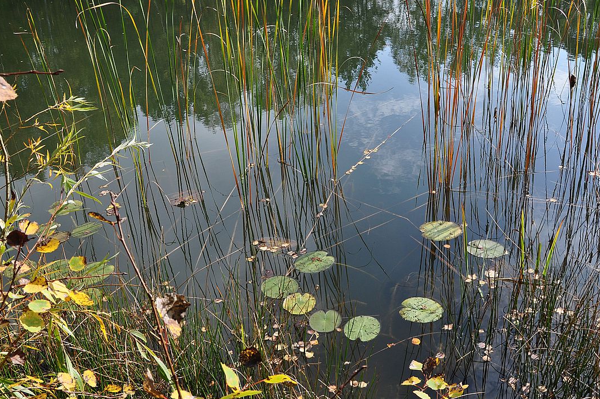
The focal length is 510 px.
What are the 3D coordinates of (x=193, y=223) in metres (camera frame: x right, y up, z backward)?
(-0.46, -0.10, -2.24)

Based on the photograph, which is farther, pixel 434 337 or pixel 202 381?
pixel 434 337

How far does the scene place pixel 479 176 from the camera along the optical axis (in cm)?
236

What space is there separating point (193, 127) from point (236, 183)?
1029 millimetres

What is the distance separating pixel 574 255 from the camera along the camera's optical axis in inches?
69.7

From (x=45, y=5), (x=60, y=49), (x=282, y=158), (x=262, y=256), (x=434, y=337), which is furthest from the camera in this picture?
(x=45, y=5)

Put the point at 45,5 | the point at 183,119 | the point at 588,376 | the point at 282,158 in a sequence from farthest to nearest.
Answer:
the point at 45,5, the point at 183,119, the point at 282,158, the point at 588,376

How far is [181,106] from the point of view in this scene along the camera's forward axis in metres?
3.75

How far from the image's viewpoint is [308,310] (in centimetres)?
164

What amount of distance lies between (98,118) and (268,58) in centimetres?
206

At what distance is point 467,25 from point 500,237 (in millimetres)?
3212

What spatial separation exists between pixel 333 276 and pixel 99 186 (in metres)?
1.31

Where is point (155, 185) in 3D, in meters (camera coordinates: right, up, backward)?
(-0.70, 0.07, -2.52)

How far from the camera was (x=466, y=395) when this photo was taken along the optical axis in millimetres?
1358

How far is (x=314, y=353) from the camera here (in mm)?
1535

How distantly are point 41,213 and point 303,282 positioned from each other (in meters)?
1.34

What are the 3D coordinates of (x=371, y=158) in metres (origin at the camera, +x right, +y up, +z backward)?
(0.38, 0.22, -2.73)

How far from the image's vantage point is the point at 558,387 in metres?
1.32

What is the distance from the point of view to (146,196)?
243cm

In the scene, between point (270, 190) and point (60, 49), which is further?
point (60, 49)

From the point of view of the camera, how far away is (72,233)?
6.89ft

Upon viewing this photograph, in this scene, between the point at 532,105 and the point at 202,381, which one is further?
the point at 532,105

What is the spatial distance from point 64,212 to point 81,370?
20.0 inches
